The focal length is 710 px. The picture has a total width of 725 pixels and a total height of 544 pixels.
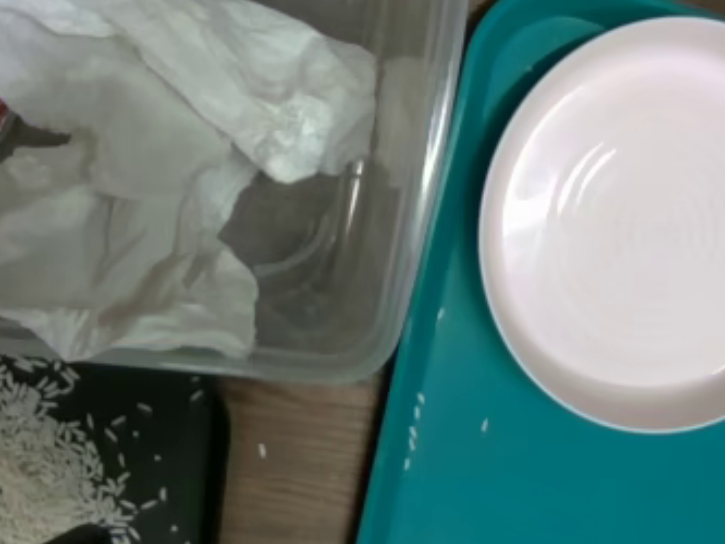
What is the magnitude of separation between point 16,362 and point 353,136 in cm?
16.6

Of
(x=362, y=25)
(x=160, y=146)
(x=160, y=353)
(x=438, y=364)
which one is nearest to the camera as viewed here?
(x=160, y=353)

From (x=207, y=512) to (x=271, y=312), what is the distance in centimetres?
9.5

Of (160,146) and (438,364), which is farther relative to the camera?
(438,364)

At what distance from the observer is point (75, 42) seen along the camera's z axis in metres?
0.252

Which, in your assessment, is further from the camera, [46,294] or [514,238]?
[514,238]

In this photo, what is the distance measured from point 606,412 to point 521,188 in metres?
0.111

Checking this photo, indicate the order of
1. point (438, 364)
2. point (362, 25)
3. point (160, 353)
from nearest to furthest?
point (160, 353) → point (362, 25) → point (438, 364)

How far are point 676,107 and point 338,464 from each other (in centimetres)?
22.5

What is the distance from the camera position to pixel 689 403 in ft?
1.056

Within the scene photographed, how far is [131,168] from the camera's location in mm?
244

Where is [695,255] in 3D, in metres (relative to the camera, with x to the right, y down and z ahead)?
(0.159, -0.008, 0.321)

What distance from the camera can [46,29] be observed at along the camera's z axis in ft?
0.828

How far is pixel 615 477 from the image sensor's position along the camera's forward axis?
1.099 ft

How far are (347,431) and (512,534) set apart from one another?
98 mm

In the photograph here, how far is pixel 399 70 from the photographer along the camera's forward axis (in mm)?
253

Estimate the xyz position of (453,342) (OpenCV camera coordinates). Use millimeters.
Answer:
(42, 33, 321)

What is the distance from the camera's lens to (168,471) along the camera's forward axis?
0.316 metres

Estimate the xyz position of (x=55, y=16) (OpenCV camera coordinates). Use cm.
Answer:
(-9.8, -8.3, 25.1)

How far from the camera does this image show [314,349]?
22.1 cm

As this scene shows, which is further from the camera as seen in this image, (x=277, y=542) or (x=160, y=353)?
(x=277, y=542)

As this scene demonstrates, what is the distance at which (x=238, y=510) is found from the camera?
325mm

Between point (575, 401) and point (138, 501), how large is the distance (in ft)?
0.651
